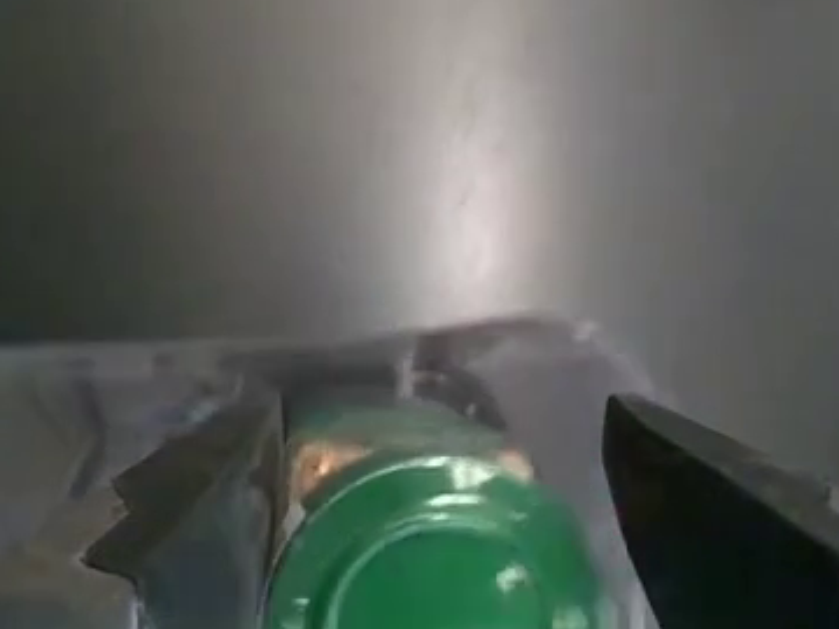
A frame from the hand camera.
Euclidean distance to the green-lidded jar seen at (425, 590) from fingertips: 2.5 cm
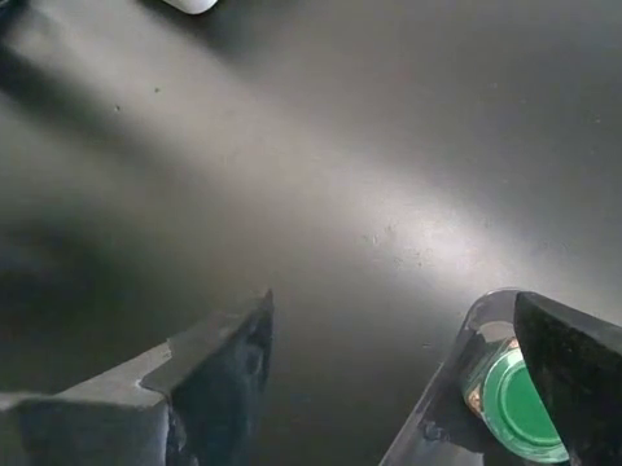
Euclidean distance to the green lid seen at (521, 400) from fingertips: 9.3 cm
